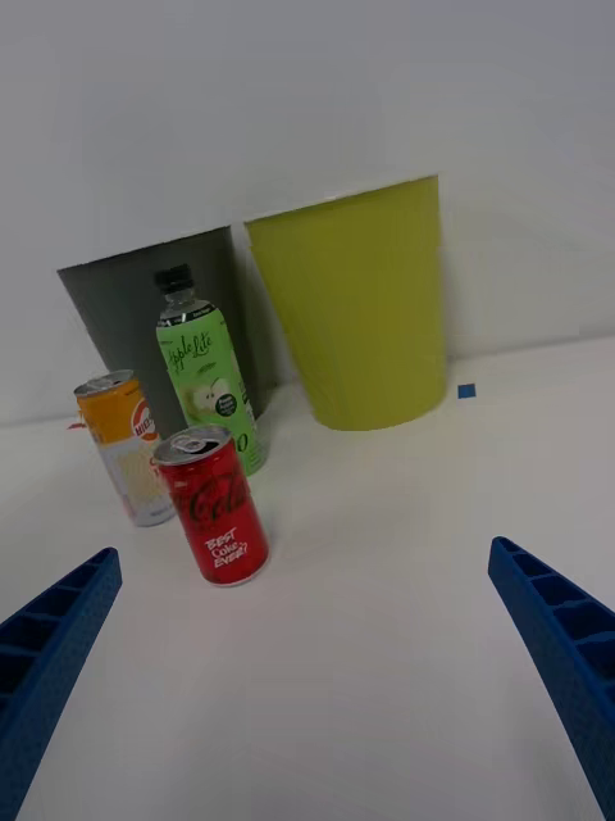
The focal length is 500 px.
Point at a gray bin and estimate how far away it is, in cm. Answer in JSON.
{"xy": [142, 303], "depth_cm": 49.6}
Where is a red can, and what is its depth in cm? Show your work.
Pixel: (213, 507)
Endpoints: (184, 430), (249, 579)
Size in the image = √((249 − 184)² + (579 − 430)²) = 163 px
Physical size ≈ 11.4 cm
Distance from the camera = focal length × physical size ÷ size in the image = 500 × 11.4 ÷ 163 = 35.0 cm
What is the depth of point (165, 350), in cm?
44.5
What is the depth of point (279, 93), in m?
0.55
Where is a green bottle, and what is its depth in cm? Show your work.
Pixel: (205, 379)
Endpoints: (172, 383), (238, 362)
Size in the image = √((238 − 172)² + (383 − 362)²) = 69 px
Physical size ≈ 6.3 cm
Distance from the camera = focal length × physical size ÷ size in the image = 500 × 6.3 ÷ 69 = 45.7 cm
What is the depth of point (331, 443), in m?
0.52
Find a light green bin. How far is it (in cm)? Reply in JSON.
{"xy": [359, 303], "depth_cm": 46.4}
